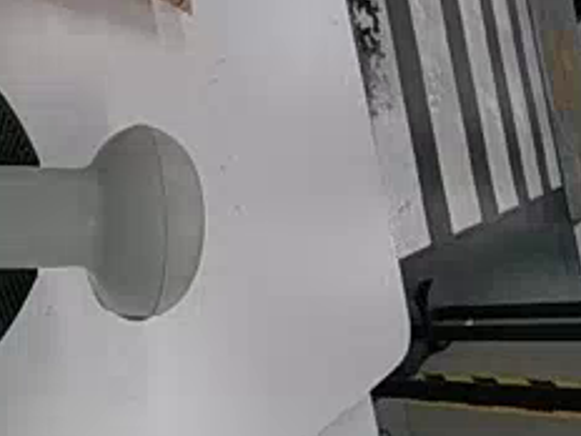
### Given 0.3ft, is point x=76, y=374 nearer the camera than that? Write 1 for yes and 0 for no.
0

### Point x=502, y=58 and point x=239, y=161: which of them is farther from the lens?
point x=502, y=58

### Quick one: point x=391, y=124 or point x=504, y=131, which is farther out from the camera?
point x=504, y=131

